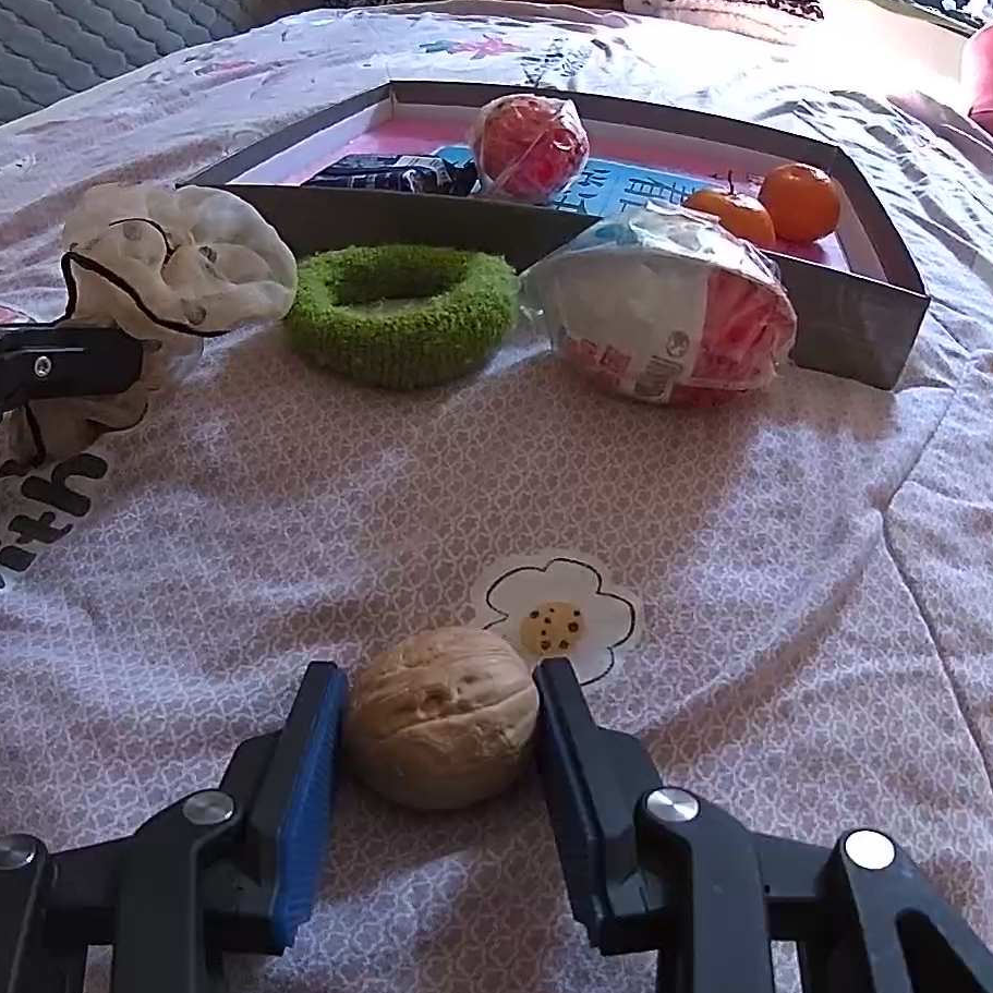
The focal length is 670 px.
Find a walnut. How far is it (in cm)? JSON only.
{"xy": [445, 733], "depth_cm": 9.7}
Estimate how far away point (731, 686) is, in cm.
12.0
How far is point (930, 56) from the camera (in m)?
1.63
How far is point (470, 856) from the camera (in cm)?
9.9
